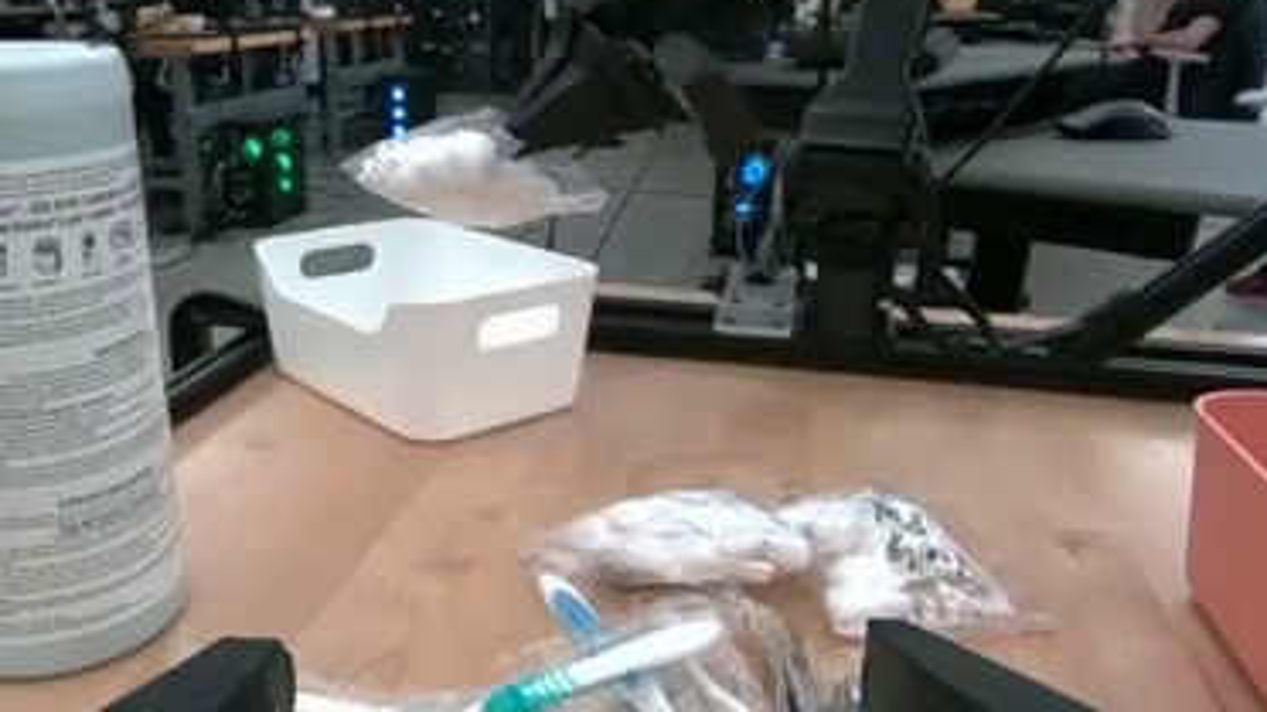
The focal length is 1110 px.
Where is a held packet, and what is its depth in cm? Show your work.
Position in the image: (458, 165)
Opposite edges: (464, 226), (490, 120)
Size in the image = sqrt((490 - 464)**2 + (226 - 120)**2) = 109 px
Actual size ~ 5.2 cm
Depth = focal length * actual size / size in the image = 1110 * 5.2 / 109 = 53.0 cm
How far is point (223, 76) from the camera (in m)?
4.592
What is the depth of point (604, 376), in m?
0.711
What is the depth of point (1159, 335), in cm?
72.8
